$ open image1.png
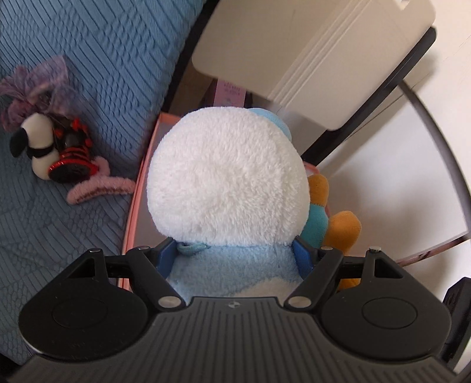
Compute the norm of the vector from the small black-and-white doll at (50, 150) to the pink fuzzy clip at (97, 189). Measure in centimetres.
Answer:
10.0 cm
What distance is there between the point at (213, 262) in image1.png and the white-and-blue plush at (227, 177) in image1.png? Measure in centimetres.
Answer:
4.7 cm
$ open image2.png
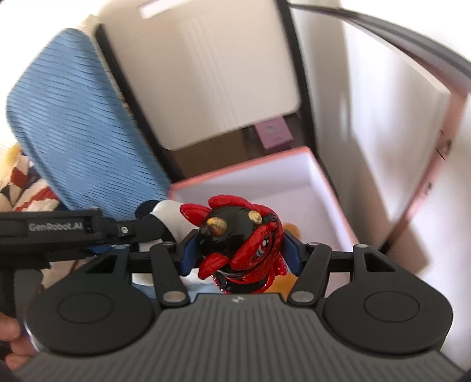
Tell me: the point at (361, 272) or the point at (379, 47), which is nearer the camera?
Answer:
the point at (361, 272)
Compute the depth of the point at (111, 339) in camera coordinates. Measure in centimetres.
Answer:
3.6 cm
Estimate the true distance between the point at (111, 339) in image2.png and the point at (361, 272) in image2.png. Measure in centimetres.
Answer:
8.1 cm
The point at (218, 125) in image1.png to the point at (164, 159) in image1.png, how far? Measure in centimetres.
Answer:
3.7 cm
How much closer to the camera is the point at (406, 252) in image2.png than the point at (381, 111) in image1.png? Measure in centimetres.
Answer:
11.6 cm
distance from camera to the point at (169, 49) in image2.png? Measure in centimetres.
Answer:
29.0 cm
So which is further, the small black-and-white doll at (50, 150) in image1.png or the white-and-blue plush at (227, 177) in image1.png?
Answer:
the small black-and-white doll
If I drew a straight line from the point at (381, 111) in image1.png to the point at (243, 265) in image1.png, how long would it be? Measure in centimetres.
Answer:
50.5 cm
